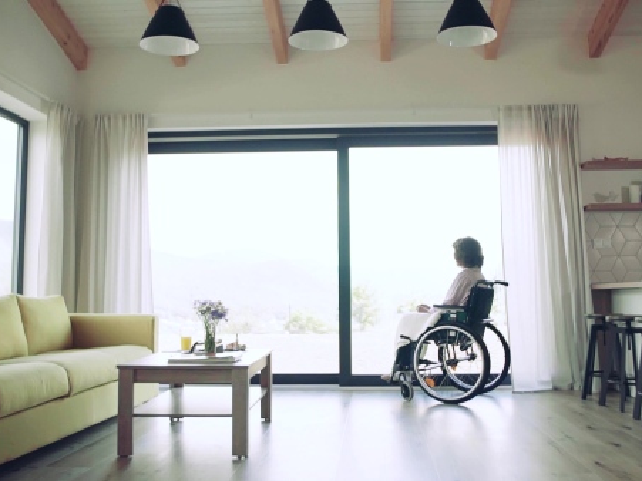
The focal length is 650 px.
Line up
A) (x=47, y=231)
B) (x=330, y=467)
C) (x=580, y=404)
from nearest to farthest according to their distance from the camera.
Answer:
(x=330, y=467)
(x=580, y=404)
(x=47, y=231)

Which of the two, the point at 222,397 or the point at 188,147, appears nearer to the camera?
the point at 222,397

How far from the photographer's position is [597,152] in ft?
17.5

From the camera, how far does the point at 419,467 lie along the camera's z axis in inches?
112

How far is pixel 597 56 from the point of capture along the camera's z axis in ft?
17.6

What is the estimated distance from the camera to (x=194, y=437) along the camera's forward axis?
3575 millimetres

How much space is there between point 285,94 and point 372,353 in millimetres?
2330

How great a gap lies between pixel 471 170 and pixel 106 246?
3210 millimetres

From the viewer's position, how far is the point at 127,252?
17.9 feet

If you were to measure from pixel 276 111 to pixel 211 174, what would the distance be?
0.87 meters

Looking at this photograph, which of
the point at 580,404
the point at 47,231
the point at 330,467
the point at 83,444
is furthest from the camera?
the point at 47,231

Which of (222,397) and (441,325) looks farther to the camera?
(441,325)

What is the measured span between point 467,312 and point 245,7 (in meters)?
2.99

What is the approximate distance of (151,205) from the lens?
233 inches

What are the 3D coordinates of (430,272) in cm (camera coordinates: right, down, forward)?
(95, 28, 558)

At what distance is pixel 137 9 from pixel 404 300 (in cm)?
327

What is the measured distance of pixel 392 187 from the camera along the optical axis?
567 centimetres

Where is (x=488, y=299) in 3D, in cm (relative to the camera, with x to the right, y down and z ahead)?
(117, 41, 445)

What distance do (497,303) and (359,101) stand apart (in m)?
2.12

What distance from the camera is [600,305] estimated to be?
5.12 meters

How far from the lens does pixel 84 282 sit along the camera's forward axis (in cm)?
550

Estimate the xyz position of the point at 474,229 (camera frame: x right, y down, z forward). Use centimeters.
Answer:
(134, -9, 560)

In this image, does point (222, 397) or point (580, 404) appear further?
point (580, 404)
